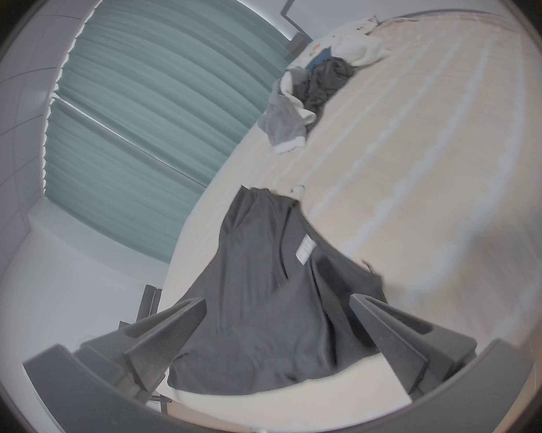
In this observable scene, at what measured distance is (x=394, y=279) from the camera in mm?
105

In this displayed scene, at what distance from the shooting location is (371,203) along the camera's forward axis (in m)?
0.156

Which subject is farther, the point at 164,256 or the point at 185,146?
the point at 164,256

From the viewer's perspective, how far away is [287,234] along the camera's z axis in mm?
235

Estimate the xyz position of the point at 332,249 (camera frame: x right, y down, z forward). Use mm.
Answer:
(69, 37, 167)

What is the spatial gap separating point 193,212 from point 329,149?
4.313 ft

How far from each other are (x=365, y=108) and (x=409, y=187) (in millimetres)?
202

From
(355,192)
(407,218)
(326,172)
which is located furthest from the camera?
(326,172)

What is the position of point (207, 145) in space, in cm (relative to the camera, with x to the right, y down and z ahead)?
(-65.1, -72.6, 149.4)

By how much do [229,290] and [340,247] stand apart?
0.225 meters

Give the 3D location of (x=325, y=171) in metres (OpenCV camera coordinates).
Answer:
(0.087, -0.071, 0.240)

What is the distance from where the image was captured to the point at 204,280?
39.9cm

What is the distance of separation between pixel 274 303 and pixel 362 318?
0.138m

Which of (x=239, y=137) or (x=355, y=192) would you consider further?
(x=239, y=137)

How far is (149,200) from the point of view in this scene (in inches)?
66.43

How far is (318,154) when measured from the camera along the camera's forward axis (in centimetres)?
27.8

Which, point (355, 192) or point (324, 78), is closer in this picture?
point (355, 192)

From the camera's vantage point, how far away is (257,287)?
23.0cm

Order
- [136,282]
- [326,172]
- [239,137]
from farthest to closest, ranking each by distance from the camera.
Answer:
[136,282] > [239,137] > [326,172]

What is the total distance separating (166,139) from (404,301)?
1925 mm

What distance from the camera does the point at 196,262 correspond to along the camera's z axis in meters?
0.548

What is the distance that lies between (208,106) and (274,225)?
1585 millimetres

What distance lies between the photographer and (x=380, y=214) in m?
0.142
